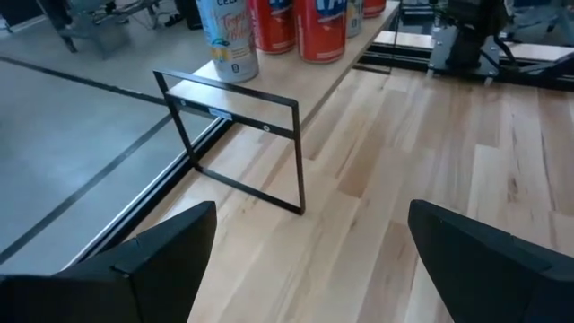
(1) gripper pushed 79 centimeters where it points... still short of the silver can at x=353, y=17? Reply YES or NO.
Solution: NO
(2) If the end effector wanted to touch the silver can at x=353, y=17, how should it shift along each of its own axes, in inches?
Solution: It's 3.3 inches to the right, 4.4 inches up and 14.6 inches forward.
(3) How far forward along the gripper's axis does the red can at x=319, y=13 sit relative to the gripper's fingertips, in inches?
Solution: That'd be 11.2 inches.
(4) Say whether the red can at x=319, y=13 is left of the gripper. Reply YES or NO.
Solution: NO
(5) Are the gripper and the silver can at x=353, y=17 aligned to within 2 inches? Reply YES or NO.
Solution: NO
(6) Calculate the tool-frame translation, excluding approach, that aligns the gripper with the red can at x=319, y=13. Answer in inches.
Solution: The in-plane displacement from the gripper axis to the red can at x=319, y=13 amounts to 1.0 inches to the right and 4.1 inches up.
